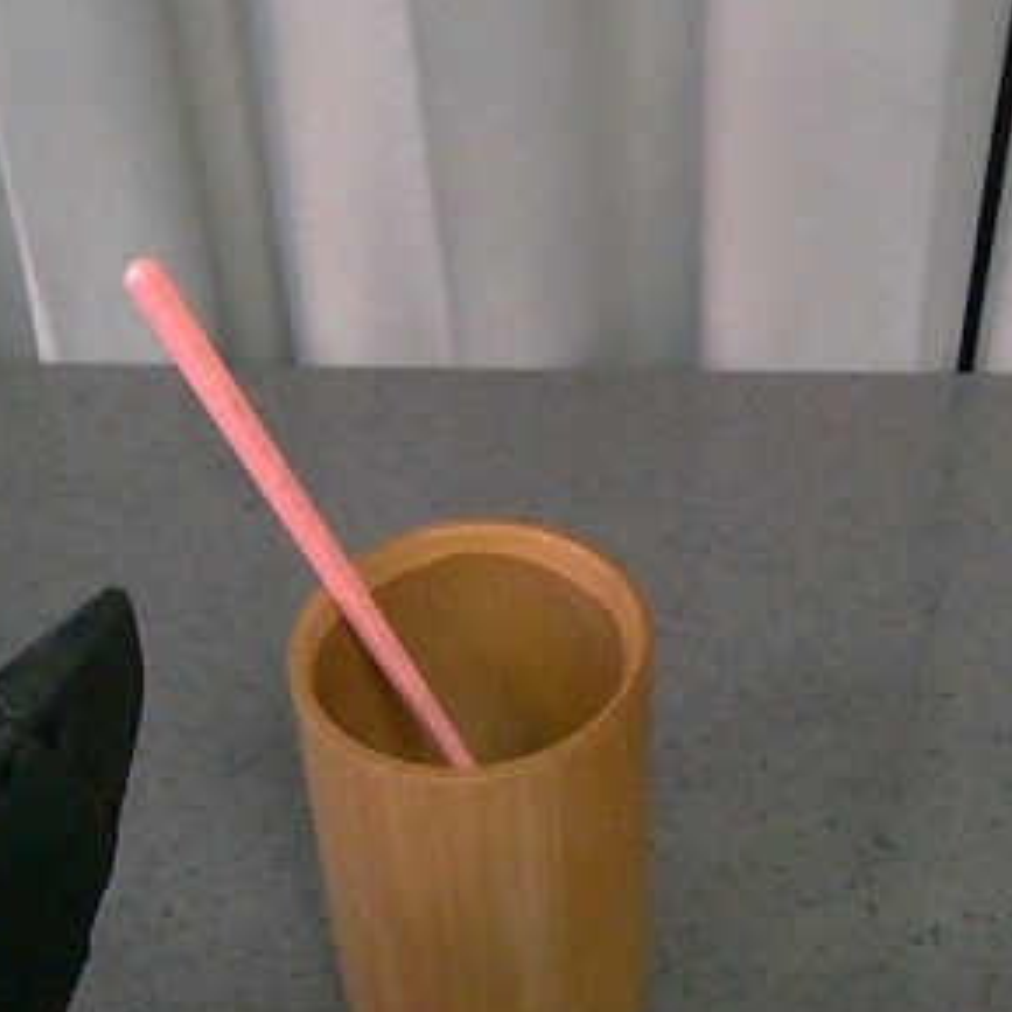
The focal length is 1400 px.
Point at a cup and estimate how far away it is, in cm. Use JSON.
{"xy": [488, 887], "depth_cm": 29.2}
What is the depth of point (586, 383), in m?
0.634
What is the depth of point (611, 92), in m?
0.609
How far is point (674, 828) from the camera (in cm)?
41.9
